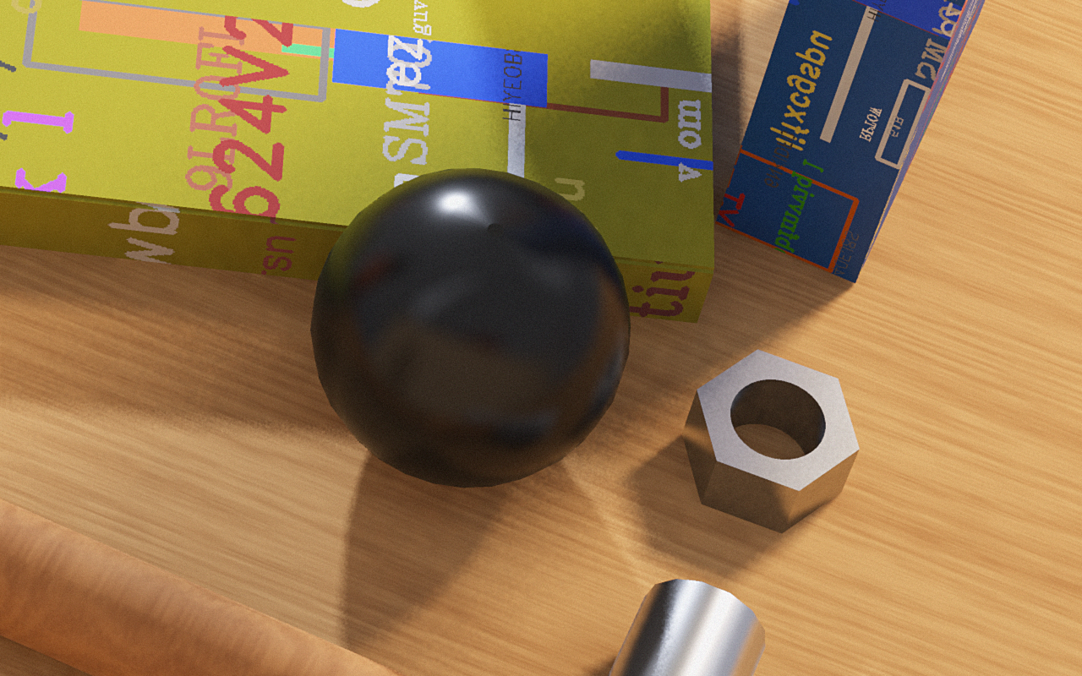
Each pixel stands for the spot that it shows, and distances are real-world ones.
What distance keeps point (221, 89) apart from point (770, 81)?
0.398 ft

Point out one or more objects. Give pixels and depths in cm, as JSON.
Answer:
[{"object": "ball", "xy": [470, 327], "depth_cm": 73.7}]

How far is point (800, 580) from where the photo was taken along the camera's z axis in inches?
31.00

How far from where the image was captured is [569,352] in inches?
29.32

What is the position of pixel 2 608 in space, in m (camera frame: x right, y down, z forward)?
(-0.106, 0.054, 0.730)

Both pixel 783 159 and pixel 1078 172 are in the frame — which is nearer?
pixel 783 159

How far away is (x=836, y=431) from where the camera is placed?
0.79 m

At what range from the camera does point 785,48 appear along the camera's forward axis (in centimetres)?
79.0

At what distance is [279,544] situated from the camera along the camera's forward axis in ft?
2.53

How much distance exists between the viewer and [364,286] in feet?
2.45

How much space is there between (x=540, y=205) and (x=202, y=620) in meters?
0.11

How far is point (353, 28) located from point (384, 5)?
0.01 metres

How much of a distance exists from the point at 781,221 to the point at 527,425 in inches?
4.36

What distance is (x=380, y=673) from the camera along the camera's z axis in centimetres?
72.9

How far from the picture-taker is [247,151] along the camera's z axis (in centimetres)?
80.6

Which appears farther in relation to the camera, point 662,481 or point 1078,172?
point 1078,172

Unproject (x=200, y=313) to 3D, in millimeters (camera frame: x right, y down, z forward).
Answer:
(-74, -5, 803)
